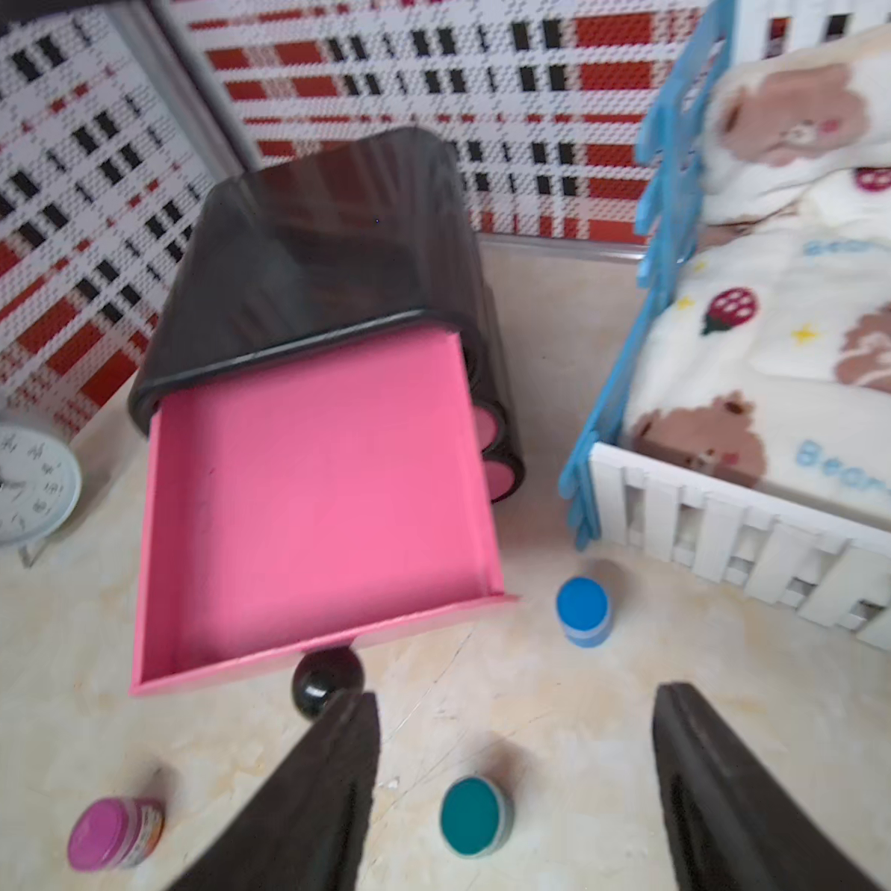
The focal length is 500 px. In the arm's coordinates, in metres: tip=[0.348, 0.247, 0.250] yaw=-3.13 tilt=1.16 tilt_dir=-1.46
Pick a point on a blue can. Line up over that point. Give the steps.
Blue can: at (584, 610)
Where the gripper would land: (598, 827)
Offset right in the picture ≈ 0.004 m
Offset up in the picture ≈ 0.097 m
Picture right, in the arm's axes = (cos(yaw), sin(yaw)) = (cos(-3.13), sin(-3.13)) = (-1.000, -0.012)
Picture up, in the arm's axes = (-sin(yaw), cos(yaw)) = (0.012, -1.000)
Move = offset right × picture right + offset up × picture up = 0.004 × (-1.000, -0.012) + 0.097 × (0.012, -1.000) = (-0.003, -0.097) m
Target = tip + move = (0.348, 0.247) + (-0.003, -0.097) = (0.345, 0.150) m
Distance to move = √((-0.003)² + (-0.097)²) = 0.097 m
Lined up already (within 0.02 m)? 0.097 ≥ 0.02, so no
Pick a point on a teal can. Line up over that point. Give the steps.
Teal can: at (476, 815)
Where the gripper would land: (598, 827)
Offset right in the picture ≈ -0.060 m
Offset up in the picture ≈ 0.003 m
Picture right, in the arm's axes = (cos(yaw), sin(yaw)) = (cos(-3.13), sin(-3.13)) = (-1.000, -0.012)
Picture up, in the arm's axes = (-sin(yaw), cos(yaw)) = (0.012, -1.000)
Move = offset right × picture right + offset up × picture up = -0.060 × (-1.000, -0.012) + 0.003 × (0.012, -1.000) = (0.060, -0.002) m
Target = tip + move = (0.348, 0.247) + (0.060, -0.002) = (0.408, 0.245) m
Distance to move = √(0.060² + (-0.002)²) = 0.060 m
Lined up already (within 0.02 m)? 0.060 ≥ 0.02, so no
